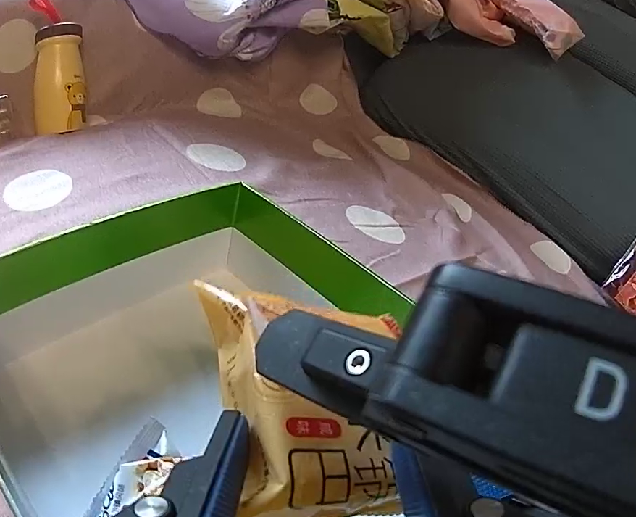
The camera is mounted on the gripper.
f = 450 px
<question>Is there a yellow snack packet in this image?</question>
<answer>yes</answer>
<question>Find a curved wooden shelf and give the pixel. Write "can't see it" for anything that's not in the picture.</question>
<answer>can't see it</answer>
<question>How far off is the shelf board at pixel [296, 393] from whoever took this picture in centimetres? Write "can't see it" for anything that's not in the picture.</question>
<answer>can't see it</answer>
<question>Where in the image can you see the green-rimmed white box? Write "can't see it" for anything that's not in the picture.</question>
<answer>[87, 243]</answer>
